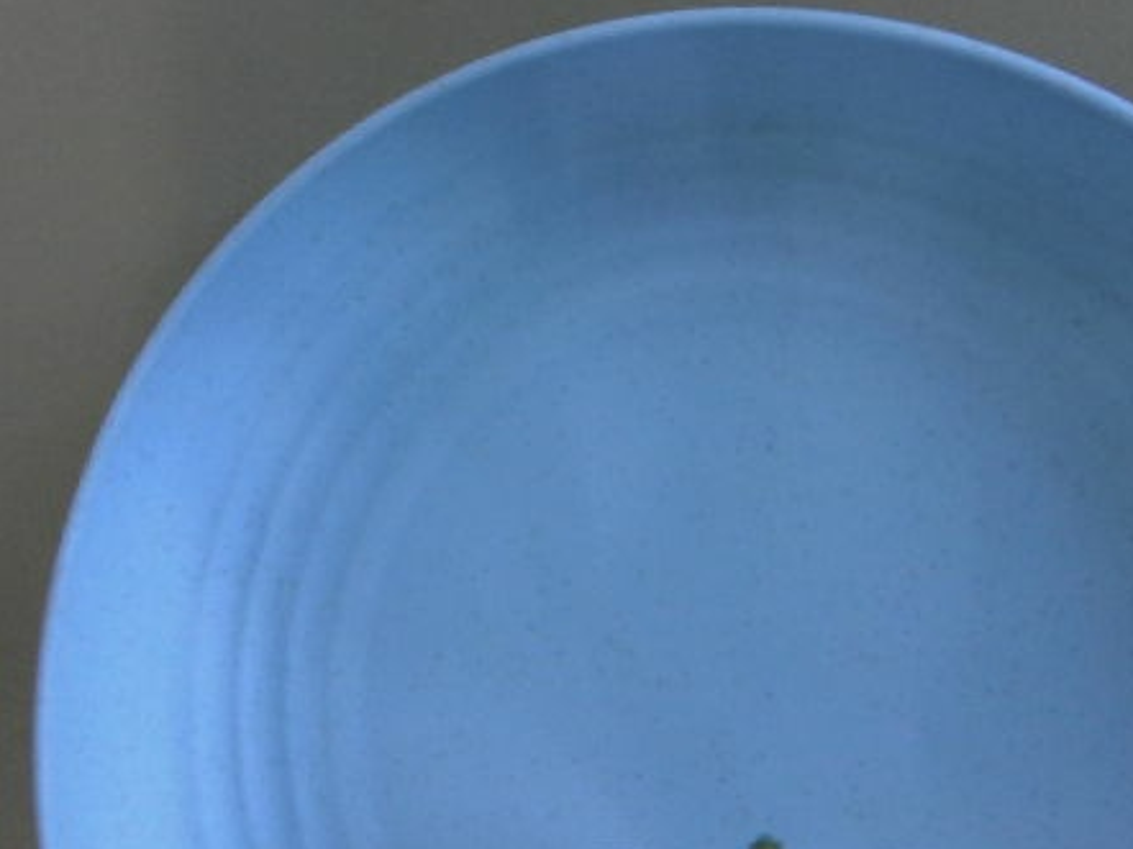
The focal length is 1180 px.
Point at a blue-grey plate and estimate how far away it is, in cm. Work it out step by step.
Location: (731, 424)
Edges: (756, 11), (756, 829)
Size in the image = 829 - 11 = 818 px
Real size ≈ 13.0 cm
Distance from the camera = focal length × real size / size in the image = 1180 × 13.0 / 818 = 18.8 cm
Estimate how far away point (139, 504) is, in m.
0.202
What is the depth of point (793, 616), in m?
0.194
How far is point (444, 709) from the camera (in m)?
0.207
